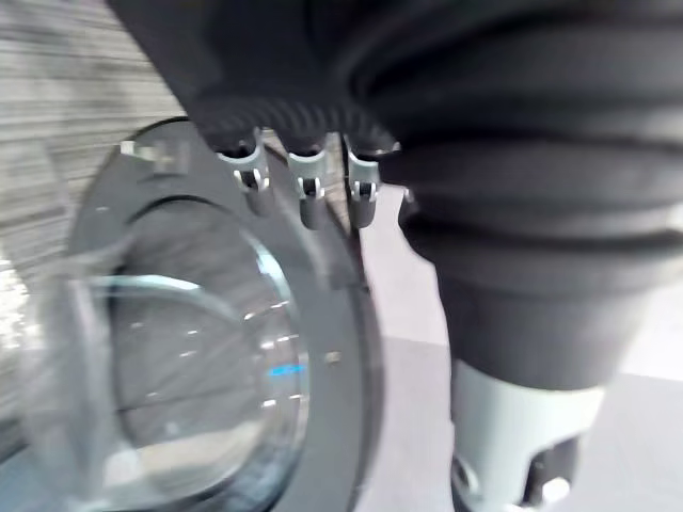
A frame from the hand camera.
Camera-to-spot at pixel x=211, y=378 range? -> 28.4 cm
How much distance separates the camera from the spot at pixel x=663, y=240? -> 4.9 cm
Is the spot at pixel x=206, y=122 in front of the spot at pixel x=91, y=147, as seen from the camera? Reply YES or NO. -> YES
